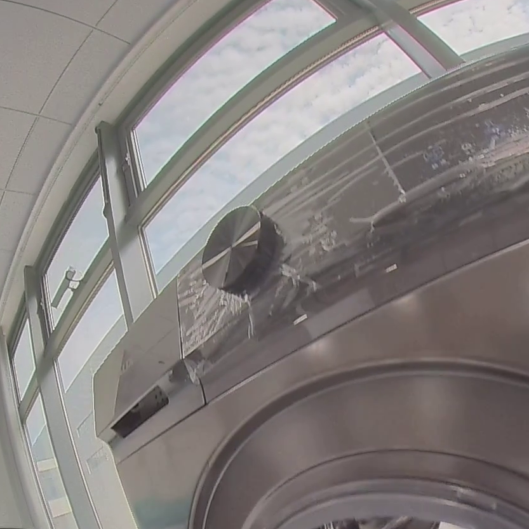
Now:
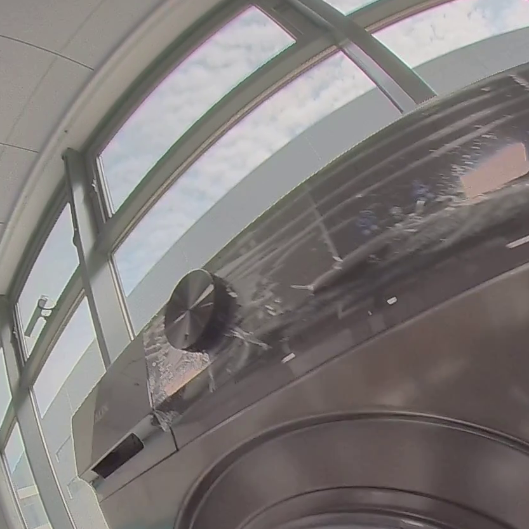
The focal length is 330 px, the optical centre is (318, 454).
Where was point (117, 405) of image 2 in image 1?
[143, 356]
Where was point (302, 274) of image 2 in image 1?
[362, 208]
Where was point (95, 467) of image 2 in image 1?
[115, 425]
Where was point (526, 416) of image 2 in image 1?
out of view
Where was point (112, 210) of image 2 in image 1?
[144, 184]
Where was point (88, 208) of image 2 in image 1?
[120, 181]
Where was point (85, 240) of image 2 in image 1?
[116, 212]
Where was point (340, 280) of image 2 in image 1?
[403, 214]
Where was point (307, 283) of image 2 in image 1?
[367, 216]
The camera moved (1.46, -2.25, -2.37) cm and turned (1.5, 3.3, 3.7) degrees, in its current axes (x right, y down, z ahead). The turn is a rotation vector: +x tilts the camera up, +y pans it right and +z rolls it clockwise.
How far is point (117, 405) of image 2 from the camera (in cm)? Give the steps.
Match in image 1: (143, 356)
Lens distortion: too large to triangulate
Estimated depth ≈ 30.3 cm
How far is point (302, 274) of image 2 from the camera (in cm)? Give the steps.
Match in image 1: (362, 208)
Lens distortion: too large to triangulate
Estimated depth ≈ 18.3 cm
